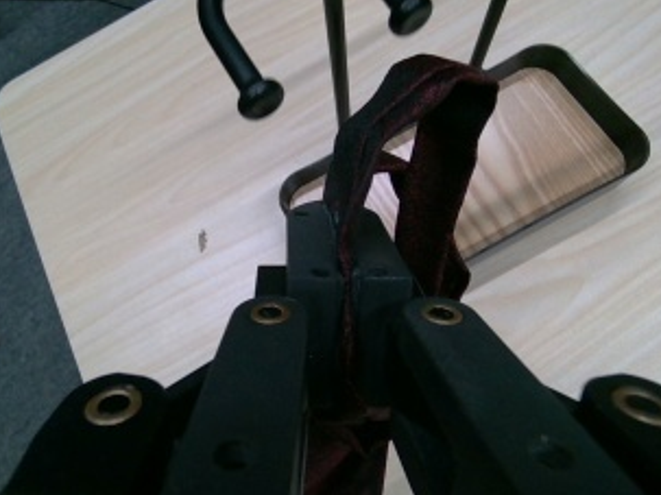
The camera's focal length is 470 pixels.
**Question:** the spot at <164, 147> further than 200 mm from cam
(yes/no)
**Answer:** yes

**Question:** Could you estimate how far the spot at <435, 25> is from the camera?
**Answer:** approximately 347 mm

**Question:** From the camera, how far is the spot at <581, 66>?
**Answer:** approximately 298 mm

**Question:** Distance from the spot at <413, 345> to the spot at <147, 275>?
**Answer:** approximately 273 mm

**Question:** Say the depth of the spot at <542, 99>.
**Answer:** approximately 308 mm

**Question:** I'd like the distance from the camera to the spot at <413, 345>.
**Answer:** approximately 74 mm

